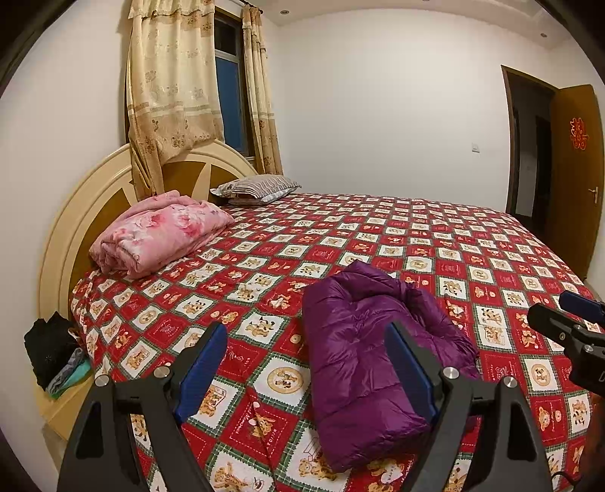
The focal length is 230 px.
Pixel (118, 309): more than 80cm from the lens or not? no
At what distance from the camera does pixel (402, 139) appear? approx. 188.1cm
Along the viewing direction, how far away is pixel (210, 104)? approx. 124.0cm
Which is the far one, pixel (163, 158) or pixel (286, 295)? pixel (163, 158)
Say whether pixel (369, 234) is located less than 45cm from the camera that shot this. no
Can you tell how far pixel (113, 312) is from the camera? approx. 46.1cm
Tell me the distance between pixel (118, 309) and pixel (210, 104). approx. 143.5cm
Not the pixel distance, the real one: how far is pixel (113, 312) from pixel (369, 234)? approx. 87.9cm
